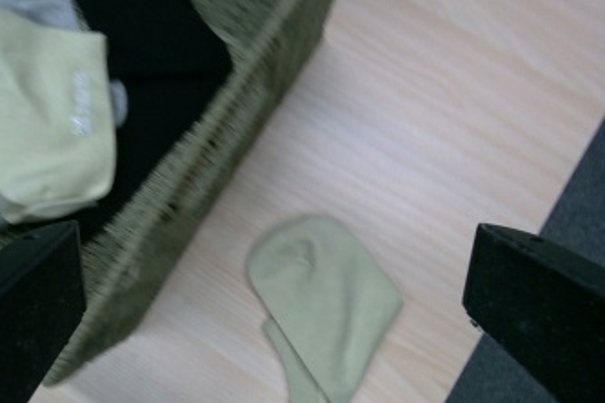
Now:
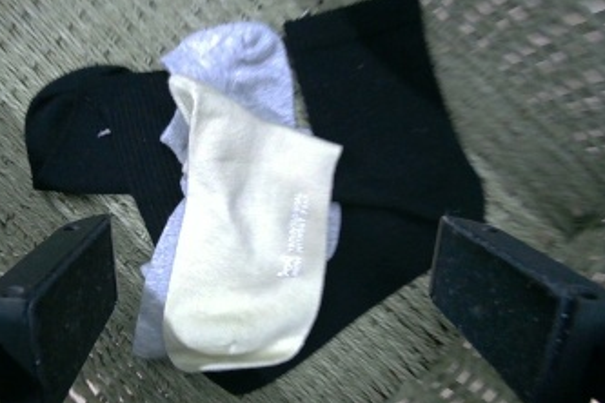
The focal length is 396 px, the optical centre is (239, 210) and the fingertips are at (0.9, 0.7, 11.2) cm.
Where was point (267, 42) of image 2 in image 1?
out of view
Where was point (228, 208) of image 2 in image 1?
[19, 87]
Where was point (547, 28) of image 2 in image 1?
out of view
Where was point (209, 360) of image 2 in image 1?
[33, 208]
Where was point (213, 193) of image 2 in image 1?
[3, 76]
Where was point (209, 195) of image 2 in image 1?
[0, 78]
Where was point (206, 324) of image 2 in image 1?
[24, 181]
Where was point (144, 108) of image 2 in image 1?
out of view
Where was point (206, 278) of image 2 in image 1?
[19, 148]
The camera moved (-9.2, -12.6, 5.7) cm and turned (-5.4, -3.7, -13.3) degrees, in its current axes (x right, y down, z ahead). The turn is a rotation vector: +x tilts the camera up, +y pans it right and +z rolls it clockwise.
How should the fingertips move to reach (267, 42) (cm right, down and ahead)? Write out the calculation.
Same point in image 1: out of view, so can't triangulate
Depth ≈ 21.2 cm
Right of the camera = (x − centre x) × depth ÷ focal length = (267 − 239) × 21.2 ÷ 396 = 1.5 cm
Down from the camera = (y − centre y) × depth ÷ focal length = (42 − 210) × 21.2 ÷ 396 = -9.0 cm
Offset = (right, down, depth) − fingertips = (1.5, -9.0, 21.2) − (0.9, 0.7, 11.2) = (0.6, -9.7, 10.0) cm
If I closed now, would that point be between the fingertips? no
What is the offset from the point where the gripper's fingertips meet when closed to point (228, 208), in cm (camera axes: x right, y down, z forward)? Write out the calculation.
Same point in image 1: (19, 87)
Lens distortion: small
With the camera's turn undone = (19, 87) rotated by (5.4, 3.7, 13.3) degrees = (81, 4)
Disparity in y = 4 − 208 = -204 px
Pixels from centre = 4 − 210 = -206 px
Depth = (focal length × move down − pixels from centre × move ahead) ÷ disparity = (396 × (-12.6) − (-206) × 5.7) ÷ (-204) = (-4989.6 − (-1174.2)) ÷ (-204) = -3815.4 ÷ (-204) = 18.7 cm
Right of the camera = (x − centre x) × depth ÷ focal length = (228 − 239) × 18.7 ÷ 396 = -0.5 cm
Down from the camera = (y − centre y) × depth ÷ focal length = (208 − 210) × 18.7 ÷ 396 = -0.1 cm
Offset = (right, down, depth) − fingertips = (-0.5, -0.1, 18.7) − (0.9, 0.7, 11.2) = (-1.4, -0.8, 7.5) cm
If I closed now, would that point be between the fingertips? no
